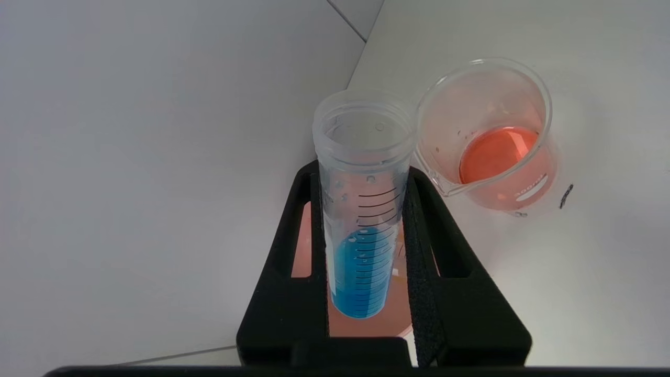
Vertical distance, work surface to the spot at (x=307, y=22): 9.1 cm
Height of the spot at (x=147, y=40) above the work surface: 21.6 cm
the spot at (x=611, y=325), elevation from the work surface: 0.0 cm
